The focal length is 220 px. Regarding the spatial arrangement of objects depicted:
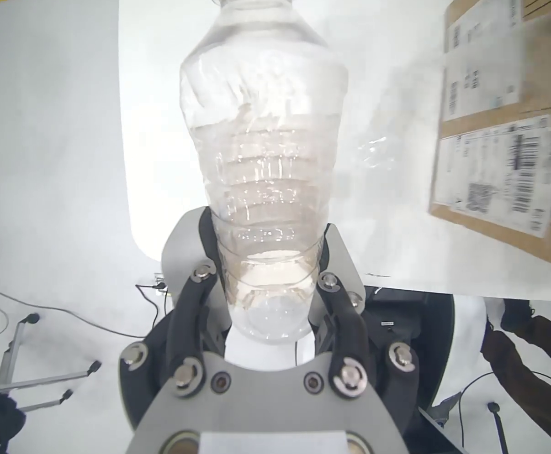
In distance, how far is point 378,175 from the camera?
10.72 inches

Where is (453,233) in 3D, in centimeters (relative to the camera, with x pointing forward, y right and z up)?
(28.4, 23.5, -0.9)

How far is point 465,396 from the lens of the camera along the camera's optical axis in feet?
3.897

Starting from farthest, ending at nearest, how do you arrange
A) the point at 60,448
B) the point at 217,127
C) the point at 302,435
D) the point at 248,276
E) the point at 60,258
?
1. the point at 60,448
2. the point at 60,258
3. the point at 248,276
4. the point at 217,127
5. the point at 302,435

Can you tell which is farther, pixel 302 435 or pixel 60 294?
pixel 60 294

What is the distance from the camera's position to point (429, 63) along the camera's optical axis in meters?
0.237

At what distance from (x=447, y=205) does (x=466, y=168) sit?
47 millimetres

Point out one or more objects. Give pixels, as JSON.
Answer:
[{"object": "clear bottle", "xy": [264, 169]}]

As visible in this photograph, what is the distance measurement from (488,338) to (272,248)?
106.5 cm

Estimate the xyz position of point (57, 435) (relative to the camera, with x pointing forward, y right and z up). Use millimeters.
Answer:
(1334, -1620, -1559)

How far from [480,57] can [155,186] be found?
0.378m

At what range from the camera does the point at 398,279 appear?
0.306 metres

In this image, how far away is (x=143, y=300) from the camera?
1.052 meters

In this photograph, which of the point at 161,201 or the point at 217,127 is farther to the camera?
the point at 161,201

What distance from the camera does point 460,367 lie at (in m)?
0.670

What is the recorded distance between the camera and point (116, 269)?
1.020m

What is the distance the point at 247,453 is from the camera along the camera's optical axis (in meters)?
0.047

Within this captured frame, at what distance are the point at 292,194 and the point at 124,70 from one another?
310mm
